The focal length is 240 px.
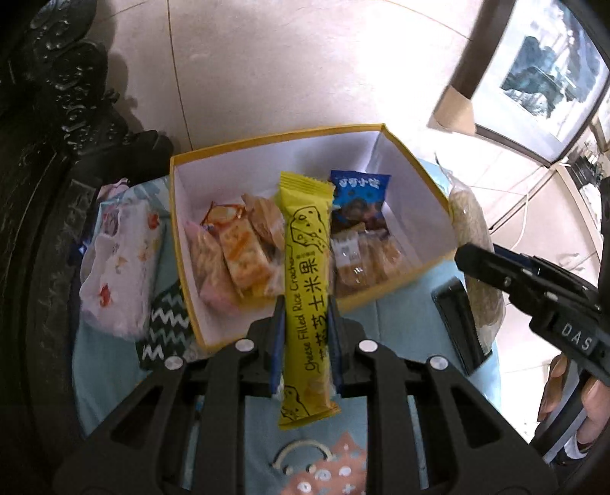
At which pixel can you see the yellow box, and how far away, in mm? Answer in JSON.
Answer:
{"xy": [183, 267], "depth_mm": 191}

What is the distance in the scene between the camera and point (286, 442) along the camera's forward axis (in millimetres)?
210

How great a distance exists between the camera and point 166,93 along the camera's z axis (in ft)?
0.886

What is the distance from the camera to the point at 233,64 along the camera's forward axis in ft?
0.854

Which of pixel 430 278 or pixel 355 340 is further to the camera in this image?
pixel 430 278

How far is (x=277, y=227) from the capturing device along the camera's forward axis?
26.5 centimetres

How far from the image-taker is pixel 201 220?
12.95 inches

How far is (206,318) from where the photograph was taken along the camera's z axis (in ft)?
0.671

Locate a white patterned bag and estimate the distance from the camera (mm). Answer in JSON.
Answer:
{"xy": [118, 267], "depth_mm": 225}

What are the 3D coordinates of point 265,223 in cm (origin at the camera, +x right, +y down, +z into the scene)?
(-4.2, -2.2, 26.0)

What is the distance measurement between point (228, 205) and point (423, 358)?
0.362 m

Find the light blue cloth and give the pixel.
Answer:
(114,373)

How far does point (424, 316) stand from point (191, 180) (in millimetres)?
390

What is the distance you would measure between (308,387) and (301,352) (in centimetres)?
1.9

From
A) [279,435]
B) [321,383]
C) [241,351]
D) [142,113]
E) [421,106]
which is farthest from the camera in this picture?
[421,106]

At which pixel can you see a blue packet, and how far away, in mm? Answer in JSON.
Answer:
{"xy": [358, 198], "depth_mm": 319}

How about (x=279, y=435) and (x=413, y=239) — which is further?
(x=413, y=239)

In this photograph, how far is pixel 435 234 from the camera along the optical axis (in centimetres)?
30.1

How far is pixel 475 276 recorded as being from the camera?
0.114 metres

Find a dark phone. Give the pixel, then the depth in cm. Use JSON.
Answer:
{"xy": [458, 324], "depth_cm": 30.1}

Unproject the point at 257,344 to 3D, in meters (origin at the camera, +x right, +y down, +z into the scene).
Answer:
(-0.018, 0.040, 0.086)

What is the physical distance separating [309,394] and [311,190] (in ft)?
0.344
